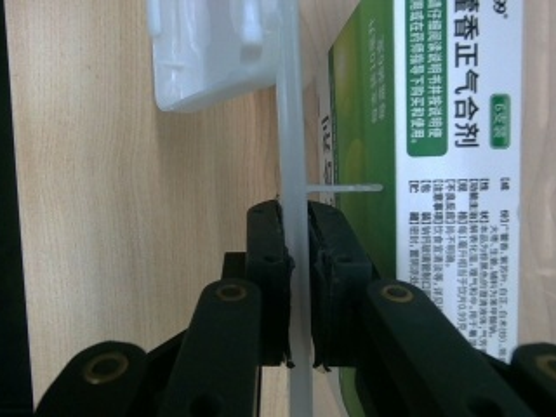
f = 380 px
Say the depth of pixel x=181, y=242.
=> 17.6cm
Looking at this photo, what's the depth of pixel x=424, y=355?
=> 5.5cm
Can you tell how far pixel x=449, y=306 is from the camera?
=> 7.3cm
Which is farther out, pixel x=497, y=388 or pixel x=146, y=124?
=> pixel x=146, y=124
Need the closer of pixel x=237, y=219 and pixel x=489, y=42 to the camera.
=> pixel x=489, y=42
